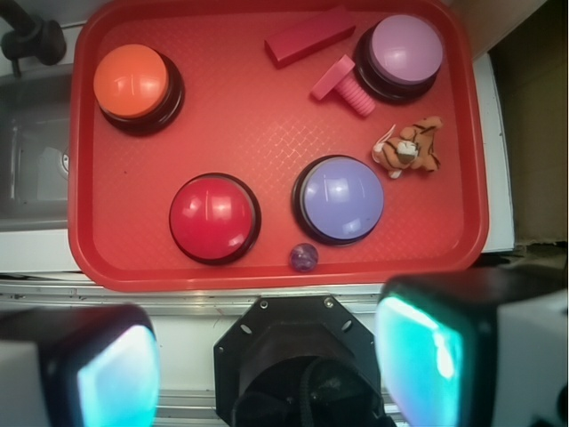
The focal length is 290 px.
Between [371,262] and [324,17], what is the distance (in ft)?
0.84

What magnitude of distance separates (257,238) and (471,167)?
22.8cm

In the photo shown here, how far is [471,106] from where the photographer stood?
0.28m

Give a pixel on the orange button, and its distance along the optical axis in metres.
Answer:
(136, 84), 0.265 metres

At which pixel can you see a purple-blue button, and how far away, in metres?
(340, 199), 0.261 metres

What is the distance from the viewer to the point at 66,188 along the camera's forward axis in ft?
0.96

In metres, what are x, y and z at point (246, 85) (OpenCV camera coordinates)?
(-0.024, -0.136, 0.299)

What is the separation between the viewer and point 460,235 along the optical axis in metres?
0.29

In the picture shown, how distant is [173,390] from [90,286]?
133 mm

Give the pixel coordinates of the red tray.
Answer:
[257,132]

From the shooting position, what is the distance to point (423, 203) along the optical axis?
0.29 m

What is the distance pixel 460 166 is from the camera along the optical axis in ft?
0.98

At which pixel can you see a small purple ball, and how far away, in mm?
[304, 257], 274 mm

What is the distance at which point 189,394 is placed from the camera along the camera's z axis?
0.28 metres

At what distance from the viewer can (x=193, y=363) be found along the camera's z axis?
285 millimetres

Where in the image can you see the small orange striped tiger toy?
(411, 147)

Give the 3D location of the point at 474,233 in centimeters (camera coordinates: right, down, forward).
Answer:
(20.5, 1.6, 28.4)

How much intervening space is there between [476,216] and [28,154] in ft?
1.54

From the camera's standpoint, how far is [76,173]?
0.915 ft

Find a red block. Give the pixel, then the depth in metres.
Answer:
(309, 36), 0.290 metres
